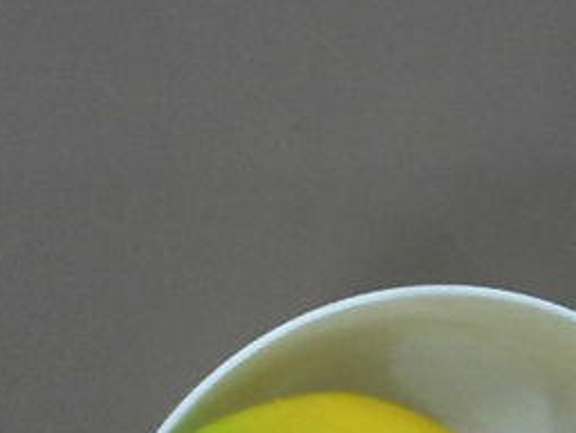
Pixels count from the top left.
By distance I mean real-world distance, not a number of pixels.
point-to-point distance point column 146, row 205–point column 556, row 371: 95 mm.
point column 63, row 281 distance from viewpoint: 235 mm.
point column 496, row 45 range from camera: 230 mm.
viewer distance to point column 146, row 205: 234 mm.
